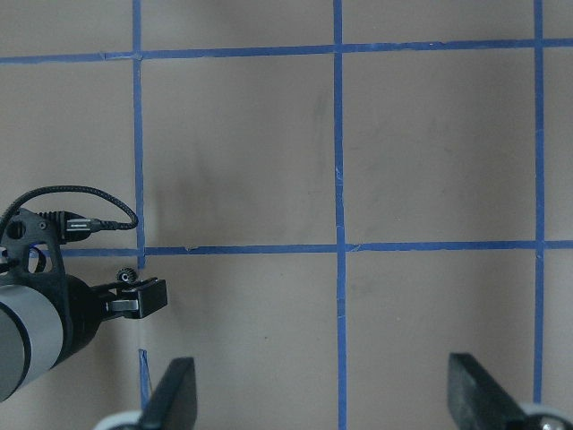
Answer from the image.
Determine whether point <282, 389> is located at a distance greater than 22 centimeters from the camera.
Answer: Yes.
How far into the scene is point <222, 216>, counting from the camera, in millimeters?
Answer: Approximately 511 millimeters.
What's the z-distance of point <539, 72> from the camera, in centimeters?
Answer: Approximately 49.3 centimeters.
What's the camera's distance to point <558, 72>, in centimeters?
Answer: Approximately 49.2 centimeters.
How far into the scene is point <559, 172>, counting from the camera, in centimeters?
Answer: Approximately 49.7 centimeters.
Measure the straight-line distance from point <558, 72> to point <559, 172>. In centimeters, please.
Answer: Approximately 11.9 centimeters.
